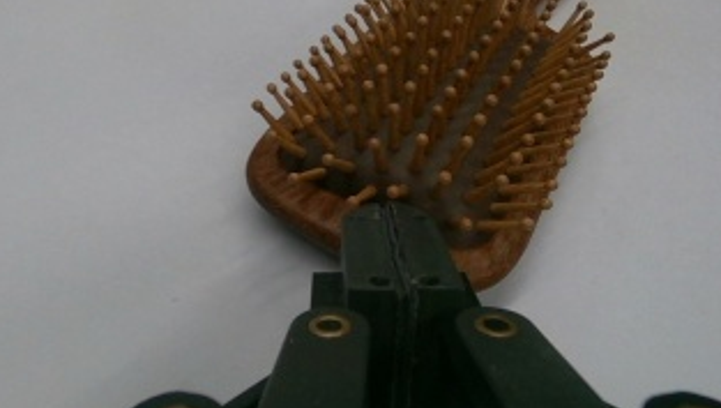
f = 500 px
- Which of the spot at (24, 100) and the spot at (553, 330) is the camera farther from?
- The spot at (24, 100).
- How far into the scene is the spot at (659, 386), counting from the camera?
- 13.0 cm.
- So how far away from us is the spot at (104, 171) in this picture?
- 15.9 cm.
